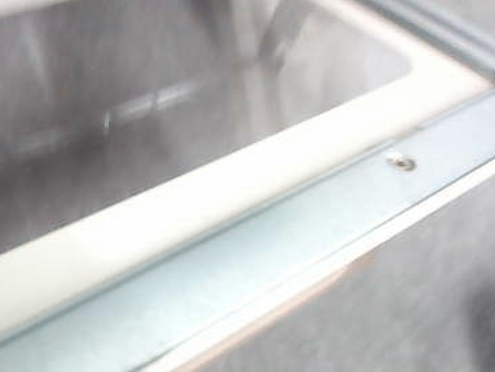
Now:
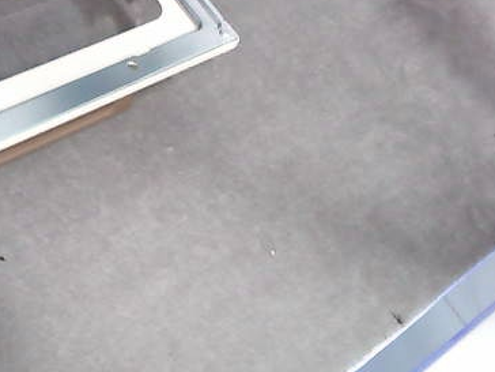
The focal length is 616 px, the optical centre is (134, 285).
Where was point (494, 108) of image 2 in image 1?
out of view
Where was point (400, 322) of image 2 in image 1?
out of view
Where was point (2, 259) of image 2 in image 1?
out of view
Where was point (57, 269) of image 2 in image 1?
out of view
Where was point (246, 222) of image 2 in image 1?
out of view
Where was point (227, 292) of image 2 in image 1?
out of view
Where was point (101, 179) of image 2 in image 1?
out of view
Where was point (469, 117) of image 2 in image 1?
out of view
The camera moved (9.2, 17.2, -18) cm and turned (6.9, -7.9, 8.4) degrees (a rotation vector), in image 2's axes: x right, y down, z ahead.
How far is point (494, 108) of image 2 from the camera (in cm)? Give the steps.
In image 1: out of view, so can't triangulate
Depth ~ 52.7 cm
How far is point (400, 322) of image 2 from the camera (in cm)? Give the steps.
In image 1: out of view, so can't triangulate
Depth ~ 43.2 cm
